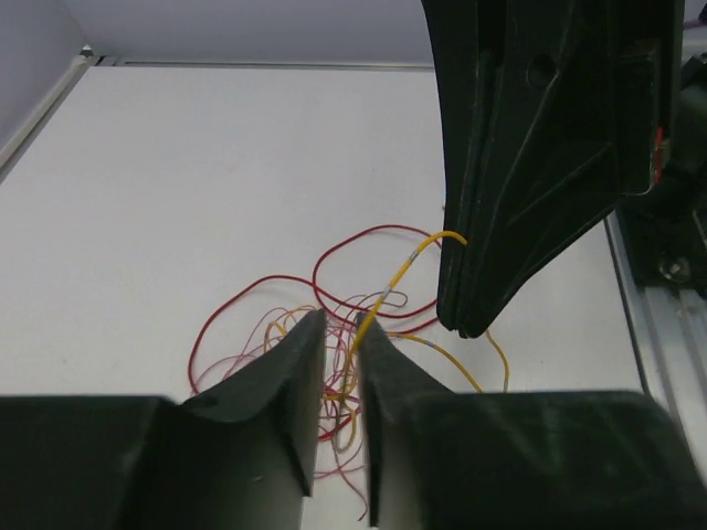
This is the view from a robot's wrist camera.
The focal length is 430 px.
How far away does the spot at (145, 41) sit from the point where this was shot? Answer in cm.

It's 68.1 cm away.

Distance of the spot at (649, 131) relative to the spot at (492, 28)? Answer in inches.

Around 2.4 in.

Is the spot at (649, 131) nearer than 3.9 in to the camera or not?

No

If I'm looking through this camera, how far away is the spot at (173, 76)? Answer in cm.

Somewhere near 62.8 cm.

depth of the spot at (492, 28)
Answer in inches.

The depth is 5.0 in.

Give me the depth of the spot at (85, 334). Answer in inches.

About 16.0 in.

